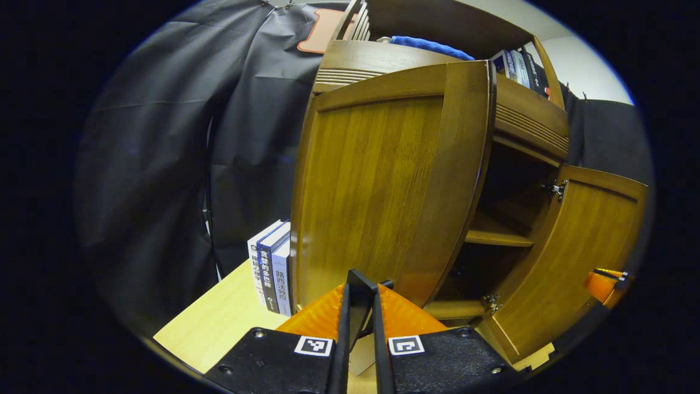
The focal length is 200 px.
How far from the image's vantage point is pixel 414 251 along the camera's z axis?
14.0 centimetres

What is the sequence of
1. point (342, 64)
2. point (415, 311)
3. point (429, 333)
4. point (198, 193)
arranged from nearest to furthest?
point (429, 333), point (415, 311), point (342, 64), point (198, 193)

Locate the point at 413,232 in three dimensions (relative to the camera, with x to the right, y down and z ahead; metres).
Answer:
(0.049, 0.031, 0.145)

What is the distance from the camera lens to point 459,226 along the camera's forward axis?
0.110 m

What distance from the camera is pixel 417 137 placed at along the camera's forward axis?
140 millimetres

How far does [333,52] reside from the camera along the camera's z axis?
0.254m

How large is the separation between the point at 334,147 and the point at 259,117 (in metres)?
0.497

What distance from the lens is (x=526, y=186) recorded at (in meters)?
0.343

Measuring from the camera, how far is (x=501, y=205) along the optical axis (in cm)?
44.6

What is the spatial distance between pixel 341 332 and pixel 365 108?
0.213 m

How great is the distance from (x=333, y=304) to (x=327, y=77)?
336 mm

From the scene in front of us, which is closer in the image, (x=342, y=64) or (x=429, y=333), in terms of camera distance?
(x=429, y=333)

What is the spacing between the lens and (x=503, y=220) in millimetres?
425

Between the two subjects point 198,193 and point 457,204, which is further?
point 198,193

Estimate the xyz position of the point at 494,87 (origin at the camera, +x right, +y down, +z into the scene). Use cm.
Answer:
(8.8, -7.8, 7.9)

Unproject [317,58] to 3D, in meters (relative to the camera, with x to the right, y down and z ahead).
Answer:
(-0.133, -0.594, 0.563)

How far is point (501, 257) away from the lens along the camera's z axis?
407 mm

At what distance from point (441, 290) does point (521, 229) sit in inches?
12.36

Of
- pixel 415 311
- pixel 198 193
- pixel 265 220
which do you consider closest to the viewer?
pixel 415 311

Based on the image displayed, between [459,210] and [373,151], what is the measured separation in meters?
0.103

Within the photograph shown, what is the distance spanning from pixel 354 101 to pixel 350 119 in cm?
2.5

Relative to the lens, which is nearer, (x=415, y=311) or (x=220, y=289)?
(x=415, y=311)

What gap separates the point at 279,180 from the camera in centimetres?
68.1
